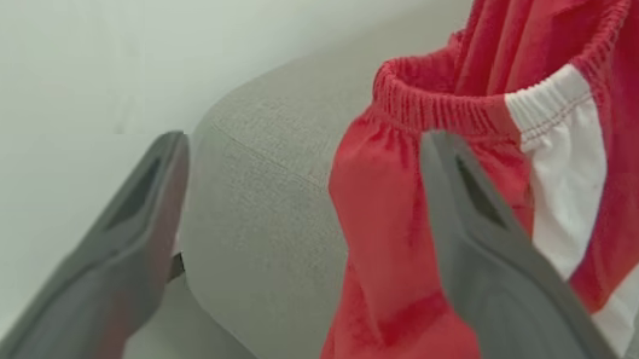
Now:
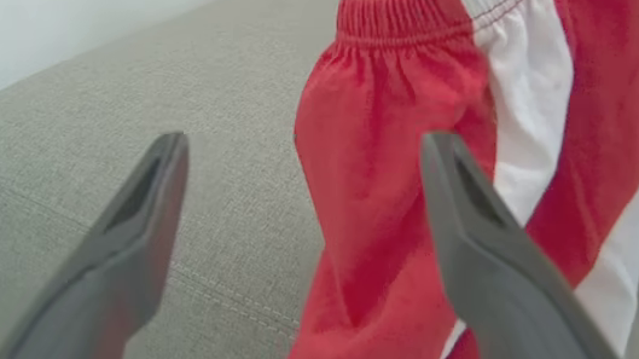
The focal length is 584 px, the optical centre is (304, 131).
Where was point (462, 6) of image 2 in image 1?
moved
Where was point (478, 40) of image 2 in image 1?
moved
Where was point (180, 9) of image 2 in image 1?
[385, 13]
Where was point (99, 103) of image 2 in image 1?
[338, 94]
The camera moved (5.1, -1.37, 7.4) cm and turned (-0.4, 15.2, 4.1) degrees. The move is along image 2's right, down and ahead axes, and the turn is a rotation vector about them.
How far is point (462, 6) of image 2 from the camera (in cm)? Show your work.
In image 1: it moved, so can't triangulate
Depth by eye ≈ 18.3 cm
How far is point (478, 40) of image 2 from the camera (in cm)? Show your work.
In image 1: it moved, so can't triangulate
Depth by eye ≈ 18.6 cm
